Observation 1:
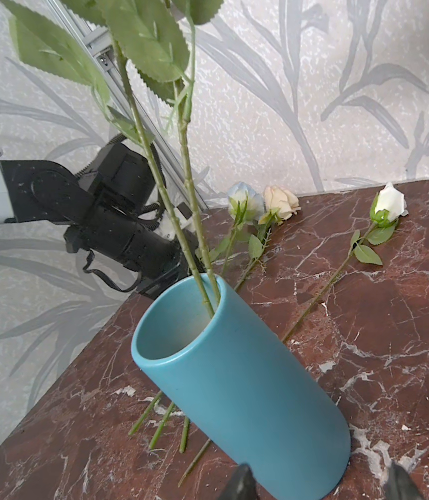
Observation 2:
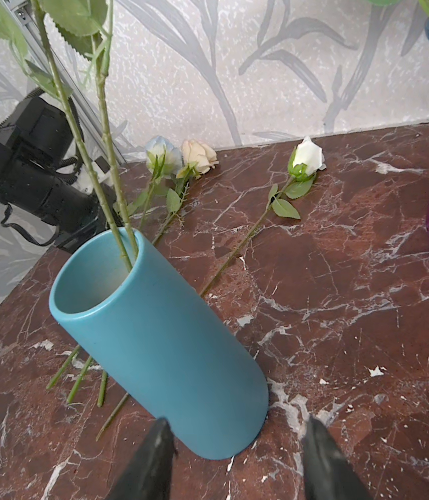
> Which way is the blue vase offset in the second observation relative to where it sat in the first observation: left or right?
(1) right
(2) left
(2)
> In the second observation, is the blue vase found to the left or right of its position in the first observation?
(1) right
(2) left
(2)
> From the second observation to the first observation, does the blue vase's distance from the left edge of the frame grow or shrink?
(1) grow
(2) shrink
(1)
